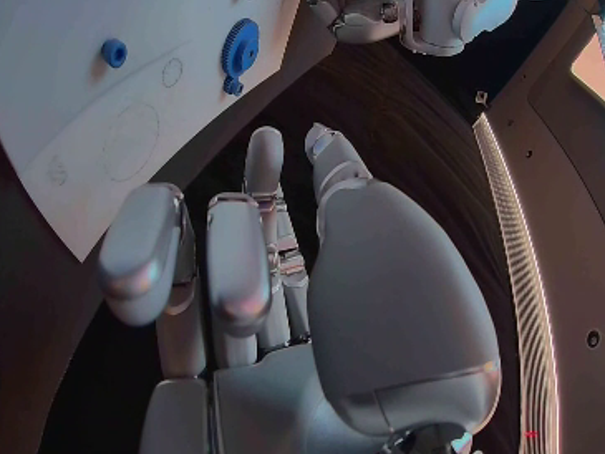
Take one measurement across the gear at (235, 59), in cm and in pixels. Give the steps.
Real size ≈ 8.2 cm
Edge pixels: (223, 92), (252, 19)
Apparent size = √((252 - 223)² + (92 - 19)²) = 79 px
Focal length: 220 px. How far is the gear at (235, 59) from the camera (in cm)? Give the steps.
Distance from the camera = focal length · real size / apparent size = 220 · 8.2 / 79 = 22.8 cm
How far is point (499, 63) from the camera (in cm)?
213.6
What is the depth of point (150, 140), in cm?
17.4
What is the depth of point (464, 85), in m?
2.258
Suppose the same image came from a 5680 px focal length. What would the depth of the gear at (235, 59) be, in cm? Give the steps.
Distance from the camera = focal length · real size / apparent size = 5680 · 8.2 / 79 = 589.6 cm
